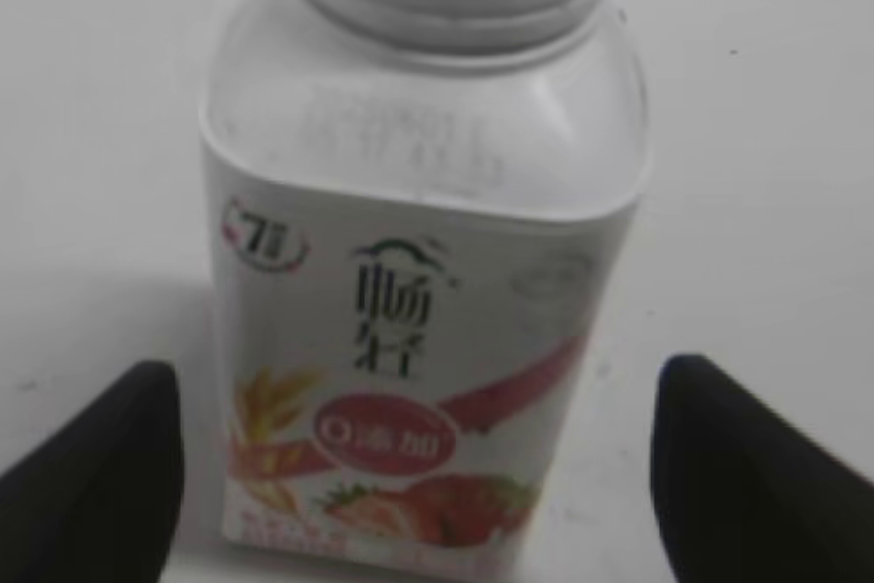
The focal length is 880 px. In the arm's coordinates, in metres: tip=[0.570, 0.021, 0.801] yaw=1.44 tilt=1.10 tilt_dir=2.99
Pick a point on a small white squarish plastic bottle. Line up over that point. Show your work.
Small white squarish plastic bottle: at (424, 301)
Where the gripper would land: (417, 430)
Offset right in the picture ≈ -0.001 m
Offset up in the picture ≈ 0.007 m
Picture right, in the arm's axes = (cos(yaw), sin(yaw)) = (cos(1.44), sin(1.44)) = (0.130, 0.991)
Picture up, in the arm's axes = (-sin(yaw), cos(yaw)) = (-0.991, 0.130)
Move = offset right · picture right + offset up · picture up = -0.001 · (0.130, 0.991) + 0.007 · (-0.991, 0.130) = (-0.007, 0.000) m
Target = tip + move = (0.570, 0.021) + (-0.007, 0.000) = (0.563, 0.021) m
Distance to move = √((-0.007)² + 0.000²) = 0.007 m
Already lined up (within 0.02 m)? 0.007 < 0.02, so yes
